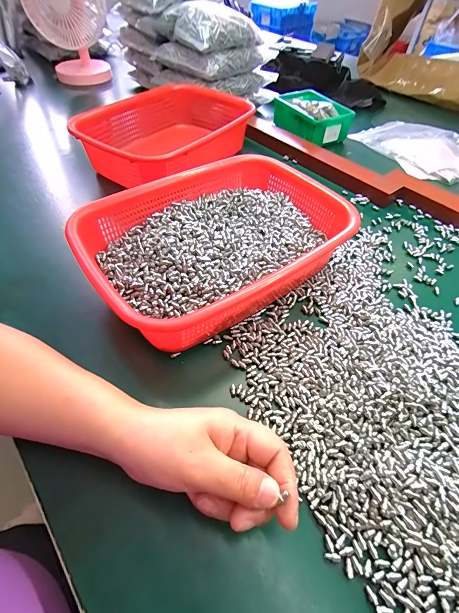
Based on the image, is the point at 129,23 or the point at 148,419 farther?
the point at 129,23

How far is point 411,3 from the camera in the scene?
2.326 ft

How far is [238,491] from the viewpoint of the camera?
0.184 metres

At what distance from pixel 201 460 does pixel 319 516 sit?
0.107m

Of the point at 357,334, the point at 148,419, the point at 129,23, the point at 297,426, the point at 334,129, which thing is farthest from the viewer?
the point at 129,23

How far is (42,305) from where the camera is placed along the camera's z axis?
1.146 ft

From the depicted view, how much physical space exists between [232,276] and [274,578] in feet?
0.793

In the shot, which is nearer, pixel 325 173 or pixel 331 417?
pixel 331 417

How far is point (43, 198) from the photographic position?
475 millimetres

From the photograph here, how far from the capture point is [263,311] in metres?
0.347

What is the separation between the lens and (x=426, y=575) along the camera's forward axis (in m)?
0.206

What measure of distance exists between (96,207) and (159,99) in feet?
1.211

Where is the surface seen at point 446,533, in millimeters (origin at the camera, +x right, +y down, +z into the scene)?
(151, 157, 218)

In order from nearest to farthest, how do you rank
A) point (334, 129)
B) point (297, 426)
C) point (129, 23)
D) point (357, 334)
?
1. point (297, 426)
2. point (357, 334)
3. point (334, 129)
4. point (129, 23)

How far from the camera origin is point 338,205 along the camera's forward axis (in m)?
0.365

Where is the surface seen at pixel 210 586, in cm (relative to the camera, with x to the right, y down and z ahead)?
(-1.2, 18.1, 20.2)

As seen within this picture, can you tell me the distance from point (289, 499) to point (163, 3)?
2.743 ft

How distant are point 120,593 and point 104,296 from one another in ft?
0.661

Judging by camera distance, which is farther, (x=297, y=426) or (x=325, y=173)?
(x=325, y=173)

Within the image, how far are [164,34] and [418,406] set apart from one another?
0.826 meters

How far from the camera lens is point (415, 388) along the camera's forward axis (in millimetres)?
274

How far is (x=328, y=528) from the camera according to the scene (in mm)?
221

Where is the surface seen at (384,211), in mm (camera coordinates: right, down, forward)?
(239, -146, 484)
